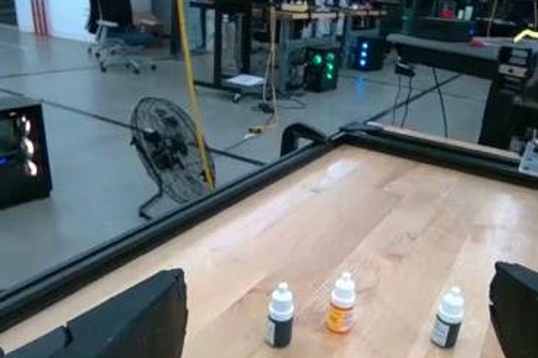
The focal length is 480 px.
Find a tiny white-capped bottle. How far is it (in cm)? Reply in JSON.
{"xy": [449, 320], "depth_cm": 35.6}
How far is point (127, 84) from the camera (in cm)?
402.8
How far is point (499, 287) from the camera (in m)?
0.102
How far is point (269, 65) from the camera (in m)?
3.592
